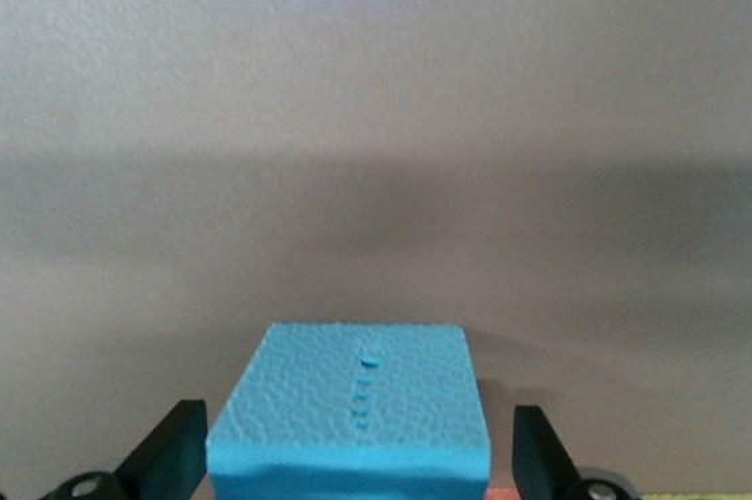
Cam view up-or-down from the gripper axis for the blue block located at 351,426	up
